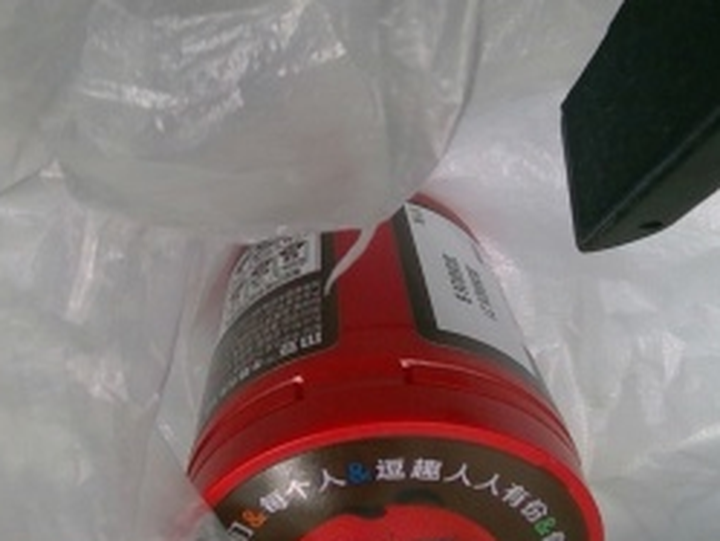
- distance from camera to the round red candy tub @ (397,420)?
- Maybe 81 mm.
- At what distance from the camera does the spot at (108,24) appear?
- Roughly 100 mm from the viewpoint.
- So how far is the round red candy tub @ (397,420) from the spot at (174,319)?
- Estimated: 86 mm.
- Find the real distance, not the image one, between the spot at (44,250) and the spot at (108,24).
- My estimate is 59 mm.
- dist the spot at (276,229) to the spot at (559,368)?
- 89 mm
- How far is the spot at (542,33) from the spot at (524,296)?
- The distance is about 62 mm.
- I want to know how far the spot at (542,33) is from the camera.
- The spot at (542,33) sits about 126 mm away.
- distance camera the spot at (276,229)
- Looks like 122 mm.
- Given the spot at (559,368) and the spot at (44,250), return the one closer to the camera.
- I'd say the spot at (44,250).
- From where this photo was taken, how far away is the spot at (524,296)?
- Maybe 157 mm.
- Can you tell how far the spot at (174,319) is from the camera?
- 150 mm.
